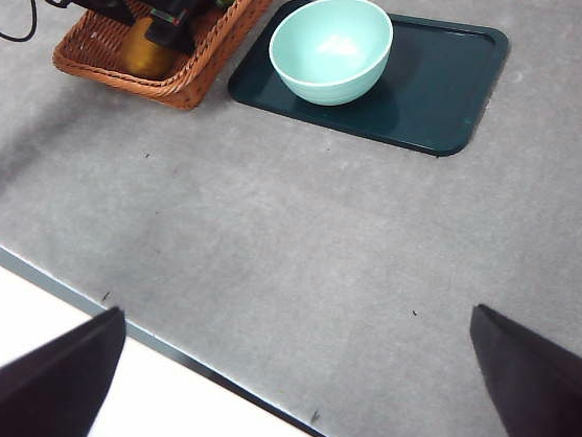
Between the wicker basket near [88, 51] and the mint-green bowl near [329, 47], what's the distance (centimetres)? Estimated: 28.6 cm.
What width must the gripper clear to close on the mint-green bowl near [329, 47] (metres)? Close to 0.119 m.
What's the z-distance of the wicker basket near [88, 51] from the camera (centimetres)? Estimated at 55.7 cm.
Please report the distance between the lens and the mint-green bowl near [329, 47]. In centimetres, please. Its depth is about 50.2 cm.
